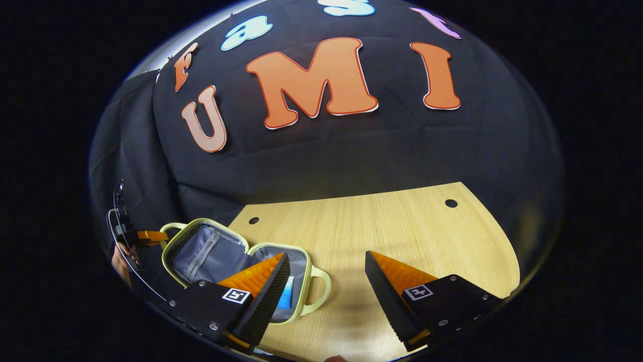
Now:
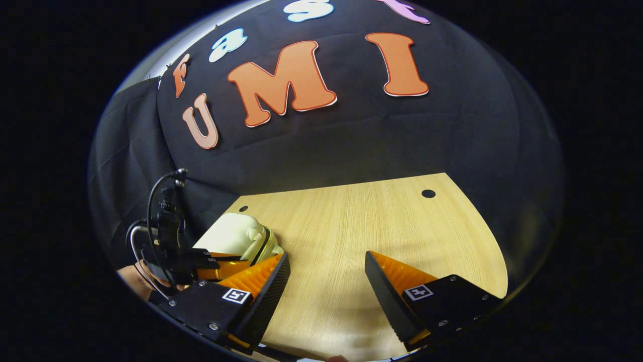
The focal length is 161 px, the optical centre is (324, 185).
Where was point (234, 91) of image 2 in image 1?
[253, 85]
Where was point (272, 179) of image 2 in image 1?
[289, 189]
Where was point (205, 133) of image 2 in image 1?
[209, 134]
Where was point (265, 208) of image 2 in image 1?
[281, 220]
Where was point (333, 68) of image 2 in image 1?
[376, 72]
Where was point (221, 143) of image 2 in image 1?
[230, 146]
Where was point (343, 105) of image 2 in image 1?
[381, 113]
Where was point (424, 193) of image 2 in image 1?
[447, 202]
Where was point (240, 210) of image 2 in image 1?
[250, 222]
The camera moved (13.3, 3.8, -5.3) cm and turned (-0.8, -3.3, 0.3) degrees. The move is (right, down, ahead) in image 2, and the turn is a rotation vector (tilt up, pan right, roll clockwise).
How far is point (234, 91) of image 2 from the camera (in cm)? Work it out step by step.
Match in image 1: (253, 85)
Lens distortion: too large to triangulate
Depth ≈ 42.9 cm
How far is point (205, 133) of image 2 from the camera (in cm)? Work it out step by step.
Match in image 1: (209, 134)
Lens distortion: too large to triangulate
Depth ≈ 56.2 cm
